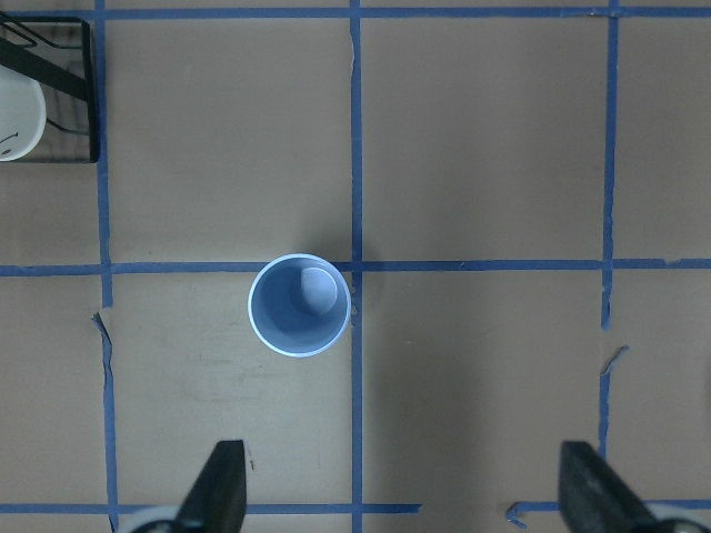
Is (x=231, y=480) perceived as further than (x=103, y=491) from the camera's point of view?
No

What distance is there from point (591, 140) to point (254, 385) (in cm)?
39.9

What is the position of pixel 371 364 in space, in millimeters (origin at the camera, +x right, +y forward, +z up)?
(11, 499, -96)

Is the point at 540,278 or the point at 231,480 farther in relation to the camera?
the point at 540,278

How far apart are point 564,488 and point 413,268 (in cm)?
35.6

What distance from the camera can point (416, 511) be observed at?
506 millimetres

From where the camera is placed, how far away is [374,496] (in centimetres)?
50.5

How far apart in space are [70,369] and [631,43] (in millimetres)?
620

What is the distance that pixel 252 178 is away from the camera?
489 millimetres

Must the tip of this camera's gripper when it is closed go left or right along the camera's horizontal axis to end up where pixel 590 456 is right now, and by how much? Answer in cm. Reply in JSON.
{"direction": "right", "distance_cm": 4.8}

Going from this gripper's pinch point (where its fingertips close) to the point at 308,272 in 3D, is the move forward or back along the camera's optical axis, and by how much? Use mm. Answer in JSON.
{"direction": "forward", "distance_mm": 333}

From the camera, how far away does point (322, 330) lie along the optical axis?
460 millimetres

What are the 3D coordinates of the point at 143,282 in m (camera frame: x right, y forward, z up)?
(-0.208, 0.494, -0.016)

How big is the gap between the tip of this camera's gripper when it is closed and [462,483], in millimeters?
388

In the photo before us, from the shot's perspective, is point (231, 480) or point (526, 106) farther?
point (526, 106)

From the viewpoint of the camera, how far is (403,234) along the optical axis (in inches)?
19.37

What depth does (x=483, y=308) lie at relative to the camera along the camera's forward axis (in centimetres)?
49.5

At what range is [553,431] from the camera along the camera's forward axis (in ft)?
1.65

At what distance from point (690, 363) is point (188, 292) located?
492mm

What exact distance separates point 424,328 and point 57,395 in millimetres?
364

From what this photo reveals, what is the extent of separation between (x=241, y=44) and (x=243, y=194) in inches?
5.51

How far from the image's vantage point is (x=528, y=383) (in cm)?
49.9

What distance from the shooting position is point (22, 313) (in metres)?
0.49

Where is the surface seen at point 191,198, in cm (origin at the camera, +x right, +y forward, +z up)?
(-16.1, 49.0, 6.4)

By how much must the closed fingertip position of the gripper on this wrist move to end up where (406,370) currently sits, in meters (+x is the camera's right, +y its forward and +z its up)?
(0.032, 0.339, -0.043)
